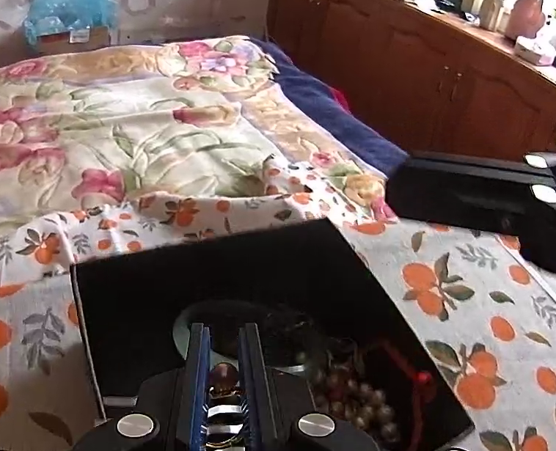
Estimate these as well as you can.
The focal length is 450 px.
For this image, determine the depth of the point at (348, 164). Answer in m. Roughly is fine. 0.95
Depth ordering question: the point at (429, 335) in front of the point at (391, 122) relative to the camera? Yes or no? yes
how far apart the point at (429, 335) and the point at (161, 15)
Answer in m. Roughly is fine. 1.96
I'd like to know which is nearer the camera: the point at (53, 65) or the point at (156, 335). point at (156, 335)
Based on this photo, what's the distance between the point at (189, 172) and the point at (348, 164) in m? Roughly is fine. 0.34
